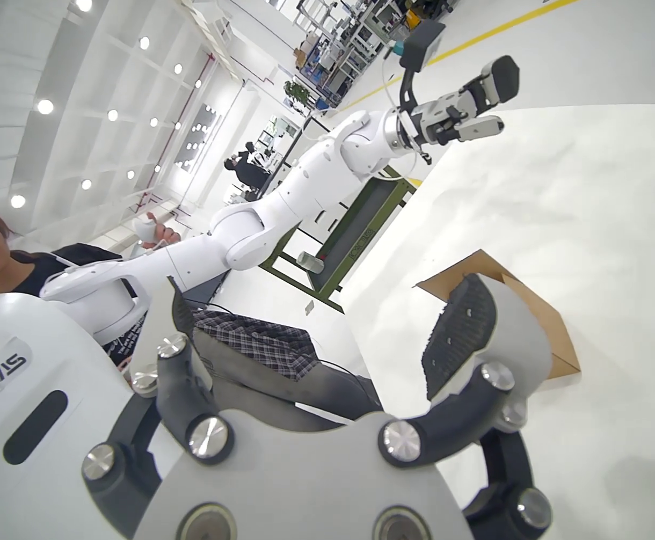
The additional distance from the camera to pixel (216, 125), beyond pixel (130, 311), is 4.79 meters.
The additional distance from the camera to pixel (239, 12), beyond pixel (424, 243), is 3.58 meters.
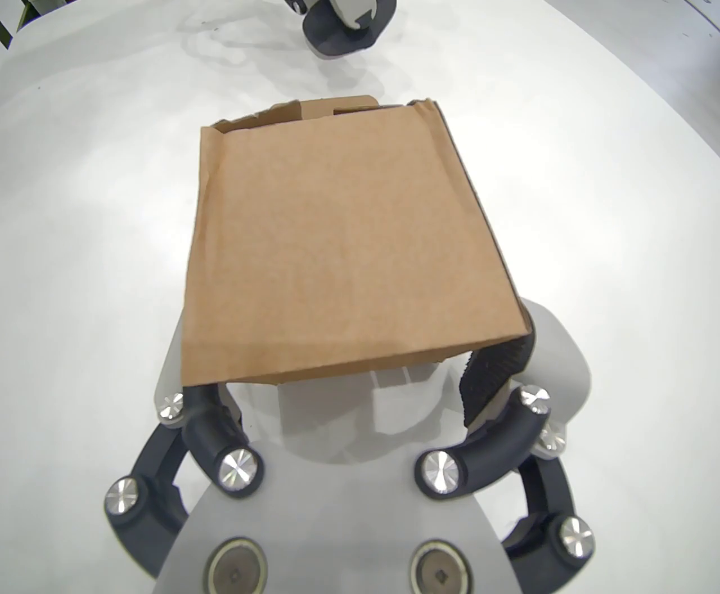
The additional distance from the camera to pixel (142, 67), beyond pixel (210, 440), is 0.16 meters.
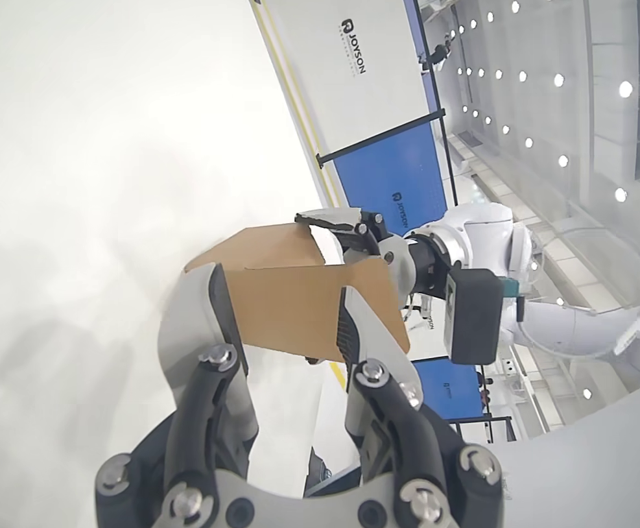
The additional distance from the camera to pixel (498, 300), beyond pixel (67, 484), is 0.08 meters.
